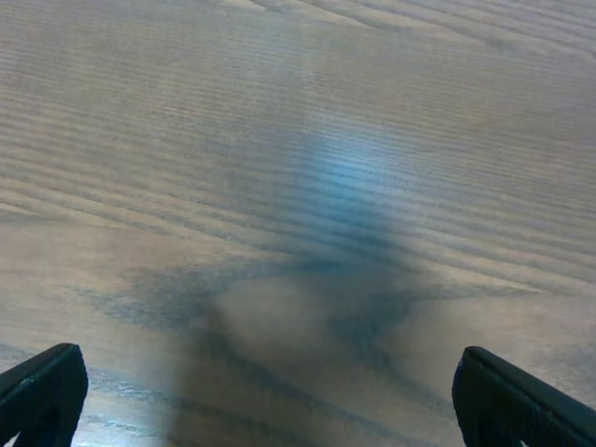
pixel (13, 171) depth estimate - 206 mm.
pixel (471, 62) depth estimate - 287 mm.
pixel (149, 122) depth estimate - 231 mm.
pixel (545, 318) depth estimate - 215 mm.
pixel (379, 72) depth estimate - 272 mm.
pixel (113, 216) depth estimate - 204 mm.
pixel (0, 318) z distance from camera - 175 mm.
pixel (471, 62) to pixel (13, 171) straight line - 297 mm.
